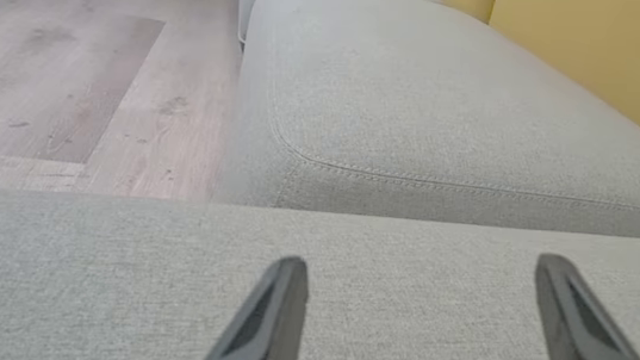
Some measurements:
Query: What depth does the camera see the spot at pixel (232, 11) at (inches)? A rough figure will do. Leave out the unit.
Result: 102
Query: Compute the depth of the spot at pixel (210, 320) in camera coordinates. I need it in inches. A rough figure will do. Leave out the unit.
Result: 9
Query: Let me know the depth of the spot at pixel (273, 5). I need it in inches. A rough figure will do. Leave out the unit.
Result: 44
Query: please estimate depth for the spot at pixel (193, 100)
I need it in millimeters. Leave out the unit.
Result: 1524
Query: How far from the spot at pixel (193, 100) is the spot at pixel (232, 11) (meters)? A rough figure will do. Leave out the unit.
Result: 1.19
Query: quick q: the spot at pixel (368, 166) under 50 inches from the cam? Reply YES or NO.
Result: YES
